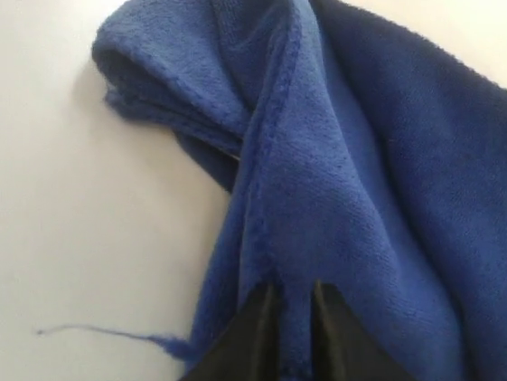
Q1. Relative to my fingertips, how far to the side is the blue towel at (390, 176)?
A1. 4.1cm right

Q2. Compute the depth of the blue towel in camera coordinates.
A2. 18.4cm

